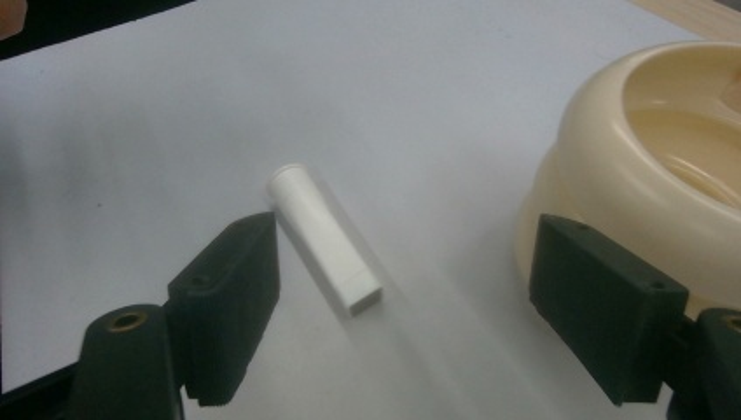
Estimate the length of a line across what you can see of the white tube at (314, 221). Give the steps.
Real size ≈ 8.9 cm
Endpoints: (280, 170), (370, 304)
Size in the image = √((370 - 280)² + (304 - 170)²) = 161 px
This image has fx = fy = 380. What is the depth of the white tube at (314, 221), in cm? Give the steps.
Distance = focal length · real size / size in the image = 380 · 8.9 / 161 = 21.0 cm
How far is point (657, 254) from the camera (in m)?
0.113
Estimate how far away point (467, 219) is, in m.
0.221
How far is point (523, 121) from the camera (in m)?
0.261
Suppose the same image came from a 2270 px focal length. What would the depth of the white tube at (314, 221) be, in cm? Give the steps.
Distance = focal length · real size / size in the image = 2270 · 8.9 / 161 = 125.5 cm
